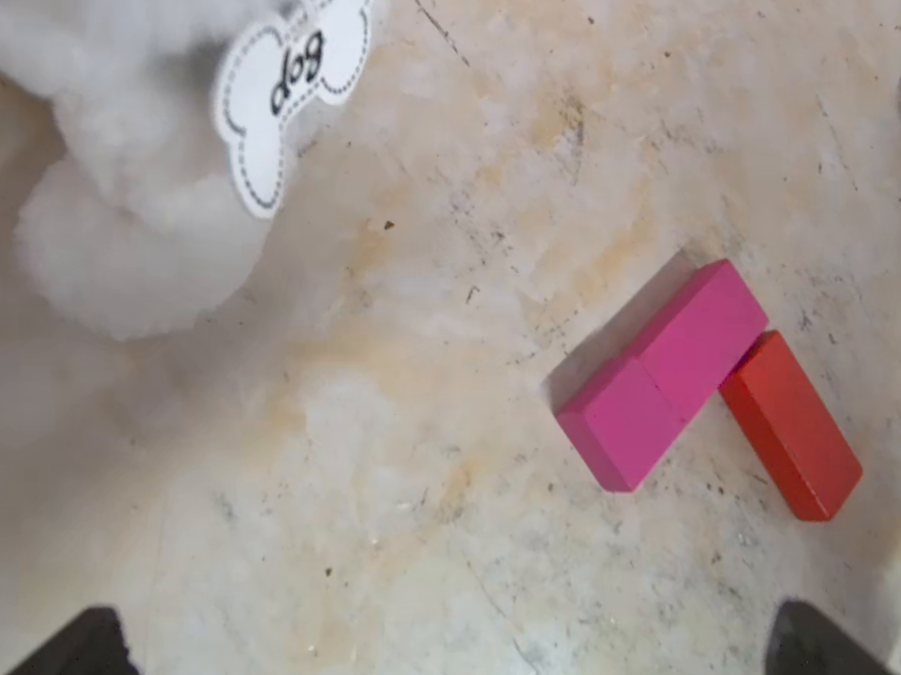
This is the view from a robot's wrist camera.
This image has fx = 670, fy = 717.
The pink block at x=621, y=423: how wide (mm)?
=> roughly 33 mm
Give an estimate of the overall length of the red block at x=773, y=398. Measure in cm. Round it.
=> roughly 6 cm
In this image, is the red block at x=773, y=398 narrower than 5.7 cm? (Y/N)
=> Y
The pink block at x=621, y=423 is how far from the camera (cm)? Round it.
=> roughly 21 cm
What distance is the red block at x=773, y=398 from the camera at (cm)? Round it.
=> roughly 24 cm
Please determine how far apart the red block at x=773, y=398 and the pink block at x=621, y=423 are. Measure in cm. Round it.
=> roughly 7 cm
